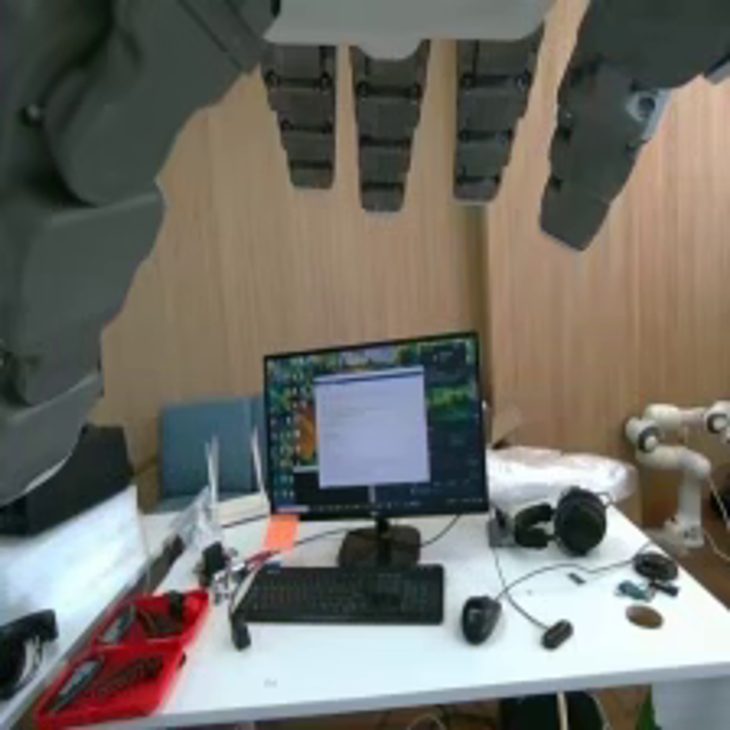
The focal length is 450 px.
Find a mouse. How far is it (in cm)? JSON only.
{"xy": [480, 614], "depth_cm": 82.2}
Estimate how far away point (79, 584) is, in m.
1.103
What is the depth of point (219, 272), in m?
2.908
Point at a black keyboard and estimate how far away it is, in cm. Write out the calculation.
Pixel: (415, 598)
Edges: (246, 593), (441, 597)
Size in the image = √((441 − 246)² + (597 − 593)²) = 195 px
Real size ≈ 43.5 cm
Distance from the camera = focal length × real size / size in the image = 450 × 43.5 / 195 = 100.4 cm
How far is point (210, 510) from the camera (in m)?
1.256
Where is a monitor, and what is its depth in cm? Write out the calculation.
Pixel: (379, 431)
Edges: (269, 458), (484, 442)
Size in the image = √((484 − 269)² + (458 − 442)²) = 216 px
Real size ≈ 53.8 cm
Distance from the camera = focal length × real size / size in the image = 450 × 53.8 / 216 = 112.1 cm
